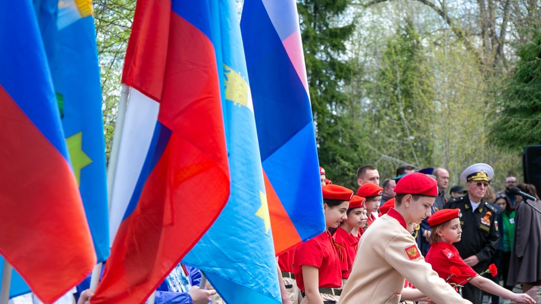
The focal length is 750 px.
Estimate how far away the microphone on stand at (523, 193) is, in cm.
1009.4
